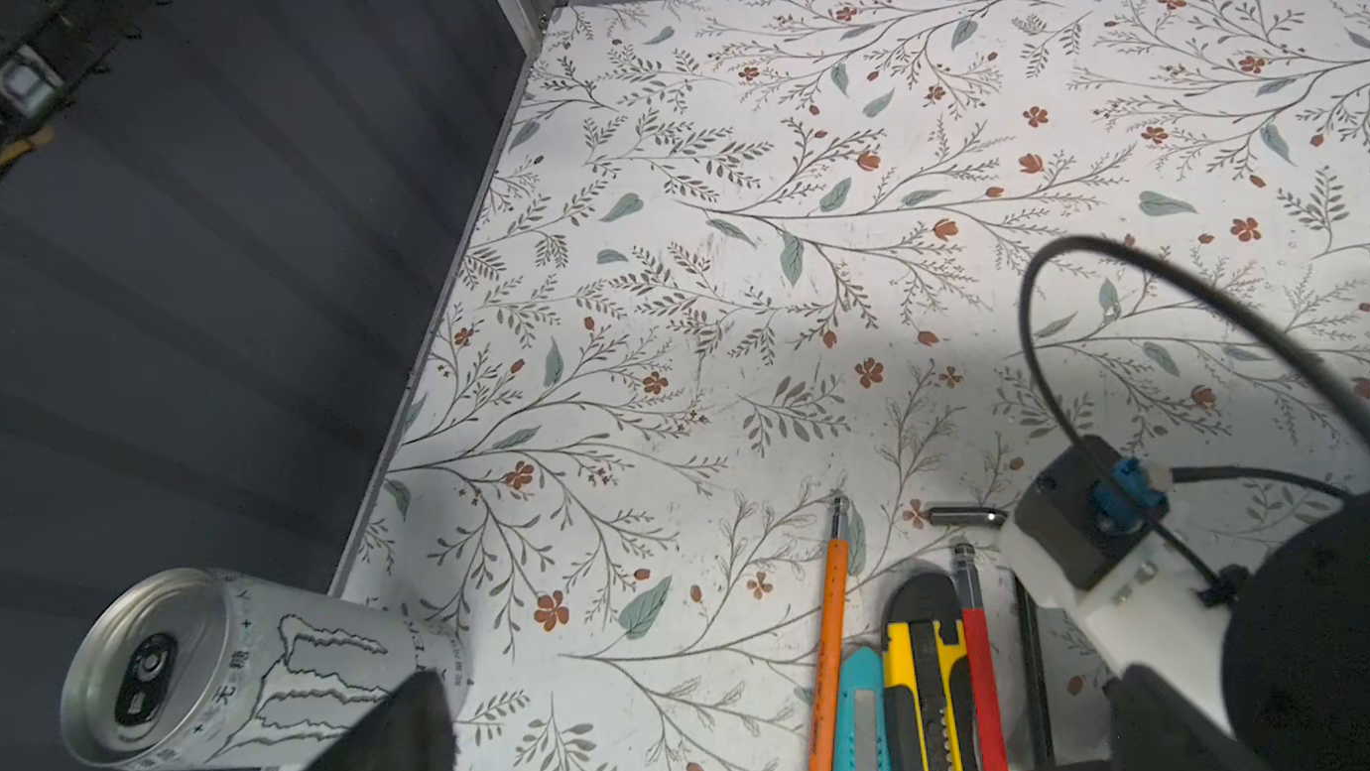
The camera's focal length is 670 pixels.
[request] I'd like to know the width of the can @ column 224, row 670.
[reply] 0.062m
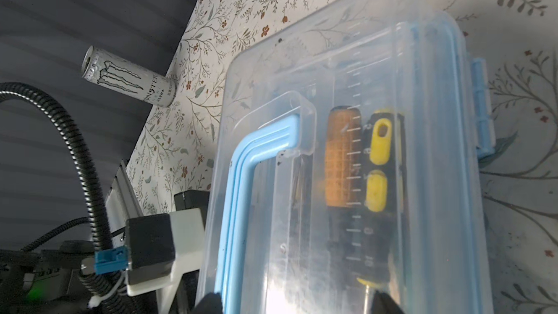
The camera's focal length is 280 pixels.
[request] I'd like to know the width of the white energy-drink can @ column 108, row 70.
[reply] 0.053m
